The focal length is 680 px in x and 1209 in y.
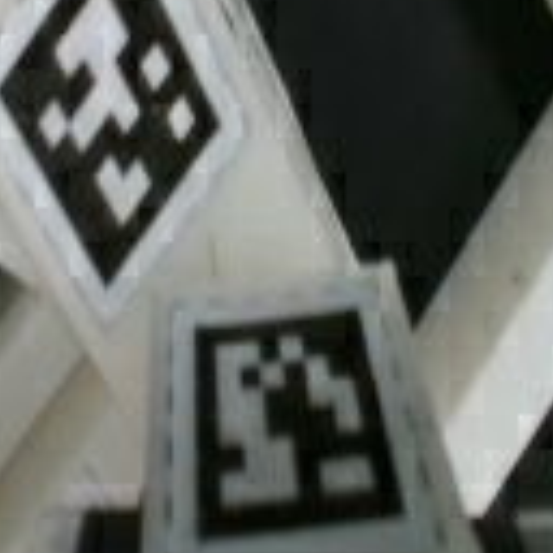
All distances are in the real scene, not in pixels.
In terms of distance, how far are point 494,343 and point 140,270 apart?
0.122 meters

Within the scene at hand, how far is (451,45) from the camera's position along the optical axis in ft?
0.642

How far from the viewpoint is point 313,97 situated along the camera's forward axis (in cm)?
19.2

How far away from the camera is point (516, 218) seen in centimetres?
19.8

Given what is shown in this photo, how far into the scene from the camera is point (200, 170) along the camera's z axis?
3.64 inches

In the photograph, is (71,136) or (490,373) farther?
(490,373)

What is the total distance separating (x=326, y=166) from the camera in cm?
19.8

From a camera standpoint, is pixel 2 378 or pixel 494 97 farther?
pixel 494 97

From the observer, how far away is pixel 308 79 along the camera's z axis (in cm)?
19.1

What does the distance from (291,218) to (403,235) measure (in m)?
0.116

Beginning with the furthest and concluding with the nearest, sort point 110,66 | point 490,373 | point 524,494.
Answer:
point 524,494 → point 490,373 → point 110,66

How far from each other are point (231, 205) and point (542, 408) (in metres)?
0.129

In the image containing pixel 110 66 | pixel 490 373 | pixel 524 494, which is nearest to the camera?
pixel 110 66

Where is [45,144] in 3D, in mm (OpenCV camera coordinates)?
(-30, -10, 88)

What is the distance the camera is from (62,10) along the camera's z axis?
0.085 meters

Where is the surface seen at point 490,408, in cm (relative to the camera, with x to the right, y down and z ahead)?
(5.8, 2.0, 19.1)

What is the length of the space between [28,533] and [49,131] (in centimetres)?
3.5

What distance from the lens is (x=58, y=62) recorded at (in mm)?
86

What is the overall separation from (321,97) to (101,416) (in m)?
0.108

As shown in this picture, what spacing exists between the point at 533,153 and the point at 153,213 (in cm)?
14.4

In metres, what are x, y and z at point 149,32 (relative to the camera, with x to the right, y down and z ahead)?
(-0.017, -0.018, 0.087)

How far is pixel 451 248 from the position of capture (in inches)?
8.27

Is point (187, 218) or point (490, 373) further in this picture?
point (490, 373)
